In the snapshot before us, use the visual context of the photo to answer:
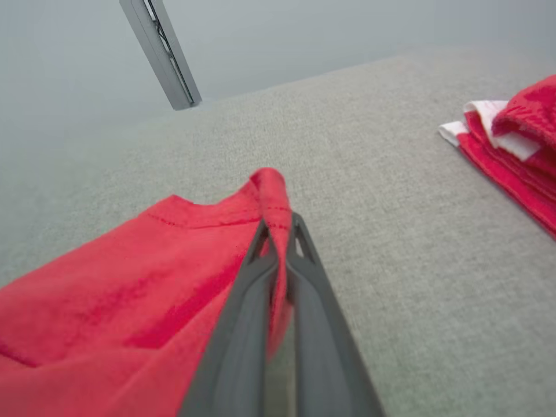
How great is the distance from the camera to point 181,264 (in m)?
0.142

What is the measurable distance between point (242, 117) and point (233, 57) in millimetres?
353

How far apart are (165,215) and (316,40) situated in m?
0.504

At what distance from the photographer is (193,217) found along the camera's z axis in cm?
16.5

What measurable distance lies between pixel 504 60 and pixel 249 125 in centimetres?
24.4

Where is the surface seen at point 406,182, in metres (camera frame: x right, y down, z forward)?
(0.072, -0.015, 0.159)

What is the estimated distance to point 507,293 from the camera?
0.110 m

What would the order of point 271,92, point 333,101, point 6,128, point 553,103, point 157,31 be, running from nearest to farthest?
point 553,103 → point 333,101 → point 271,92 → point 157,31 → point 6,128

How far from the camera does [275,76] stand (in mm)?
572

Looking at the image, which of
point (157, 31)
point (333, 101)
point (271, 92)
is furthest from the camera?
point (157, 31)

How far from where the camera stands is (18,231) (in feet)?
0.648

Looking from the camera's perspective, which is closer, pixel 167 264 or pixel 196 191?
pixel 167 264

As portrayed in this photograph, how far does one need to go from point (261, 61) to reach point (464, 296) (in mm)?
551

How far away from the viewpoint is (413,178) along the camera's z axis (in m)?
0.160

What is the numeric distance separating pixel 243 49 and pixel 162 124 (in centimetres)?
33.1

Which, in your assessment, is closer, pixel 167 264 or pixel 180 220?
pixel 167 264

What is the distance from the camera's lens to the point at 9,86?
51.6cm

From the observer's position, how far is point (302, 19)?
50.4cm

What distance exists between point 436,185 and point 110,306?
17.5 cm

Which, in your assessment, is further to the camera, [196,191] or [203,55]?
[203,55]

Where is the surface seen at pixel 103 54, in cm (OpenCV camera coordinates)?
(-31.3, -27.8, 50.4)

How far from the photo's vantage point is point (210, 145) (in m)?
0.227

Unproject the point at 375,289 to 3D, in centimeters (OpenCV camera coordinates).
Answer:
(4.1, 3.5, 12.1)
